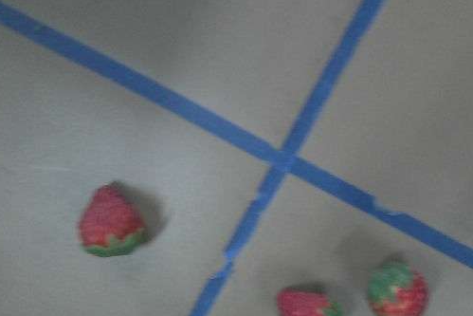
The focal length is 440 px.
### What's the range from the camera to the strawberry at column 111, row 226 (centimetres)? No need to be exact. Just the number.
21

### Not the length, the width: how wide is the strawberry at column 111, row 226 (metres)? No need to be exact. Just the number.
0.03

